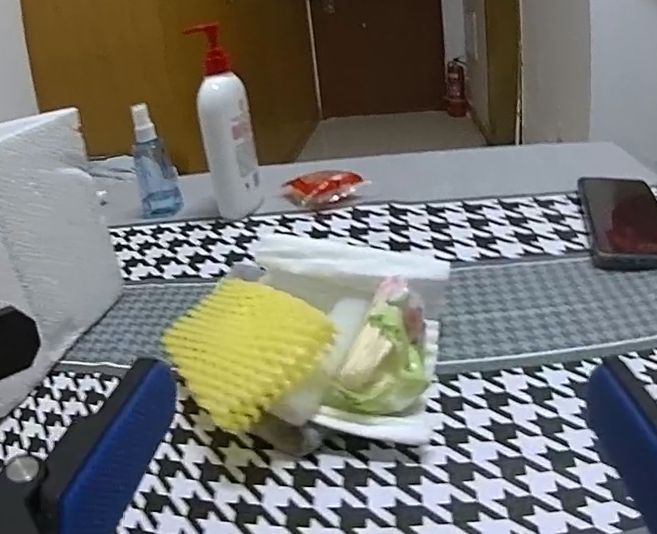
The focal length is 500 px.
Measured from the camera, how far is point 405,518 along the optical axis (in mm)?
197

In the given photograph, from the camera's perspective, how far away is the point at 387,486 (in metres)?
0.214

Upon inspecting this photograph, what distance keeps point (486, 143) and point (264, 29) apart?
1.537m

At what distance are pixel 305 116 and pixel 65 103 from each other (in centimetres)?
214.1

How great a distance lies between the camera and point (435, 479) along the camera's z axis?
0.699ft

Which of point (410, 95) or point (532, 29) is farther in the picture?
point (410, 95)

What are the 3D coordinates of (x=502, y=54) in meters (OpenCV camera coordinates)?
(0.975, -1.201, 2.510)

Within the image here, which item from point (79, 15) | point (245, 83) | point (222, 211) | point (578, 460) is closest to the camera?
point (578, 460)

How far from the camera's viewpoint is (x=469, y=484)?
0.206 m

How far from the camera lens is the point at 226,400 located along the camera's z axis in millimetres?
215

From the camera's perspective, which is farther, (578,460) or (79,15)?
(79,15)

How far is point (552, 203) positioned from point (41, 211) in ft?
1.436

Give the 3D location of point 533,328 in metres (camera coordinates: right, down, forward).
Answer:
(0.128, 0.041, 0.292)

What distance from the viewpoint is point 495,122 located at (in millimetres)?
2747

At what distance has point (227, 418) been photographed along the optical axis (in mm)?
208

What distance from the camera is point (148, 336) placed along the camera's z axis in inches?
13.56

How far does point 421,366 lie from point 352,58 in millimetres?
3861
